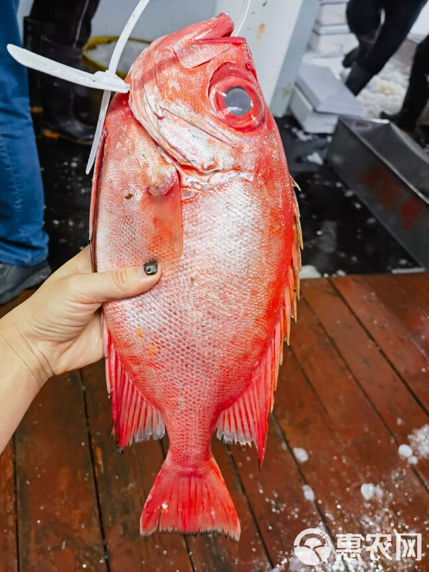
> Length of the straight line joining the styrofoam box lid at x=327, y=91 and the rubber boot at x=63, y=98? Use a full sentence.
The estimated distance from the rubber boot at x=63, y=98 to the styrofoam box lid at x=327, y=91 is 103.9 centimetres.
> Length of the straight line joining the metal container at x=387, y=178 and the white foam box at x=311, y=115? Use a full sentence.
The estimated distance from the white foam box at x=311, y=115 to the metal container at x=387, y=178 is 52.6 centimetres.
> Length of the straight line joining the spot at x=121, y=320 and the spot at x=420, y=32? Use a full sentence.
The estimated distance from the spot at x=420, y=32 to the spot at x=121, y=320 is 212.4 centimetres.
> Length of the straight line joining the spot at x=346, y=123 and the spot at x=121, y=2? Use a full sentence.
The estimated distance from the spot at x=121, y=2 to the spot at x=346, y=123 is 86.6 centimetres.
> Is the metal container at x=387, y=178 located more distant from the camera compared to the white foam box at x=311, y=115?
No.
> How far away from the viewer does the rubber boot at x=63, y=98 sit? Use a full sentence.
The estimated depth of the rubber boot at x=63, y=98 from the camera is 241.8 centimetres.
